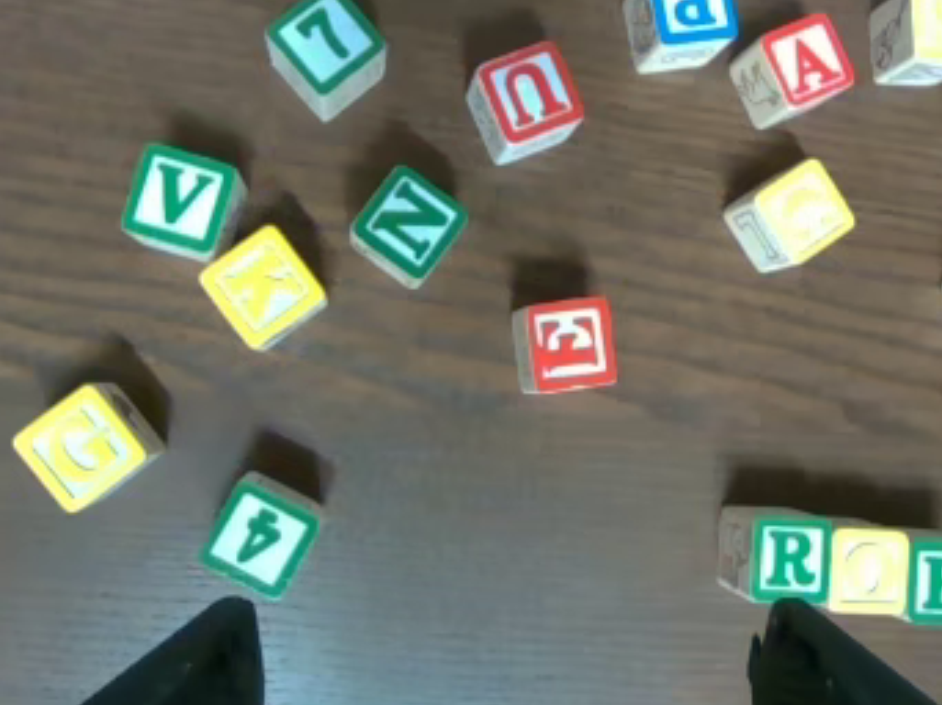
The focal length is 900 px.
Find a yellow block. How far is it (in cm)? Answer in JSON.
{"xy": [260, 282], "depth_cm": 29.2}
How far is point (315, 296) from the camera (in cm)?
29.4
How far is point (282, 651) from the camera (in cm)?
31.6
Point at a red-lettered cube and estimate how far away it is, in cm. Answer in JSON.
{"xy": [566, 356], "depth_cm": 30.7}
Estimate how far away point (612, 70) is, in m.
0.347
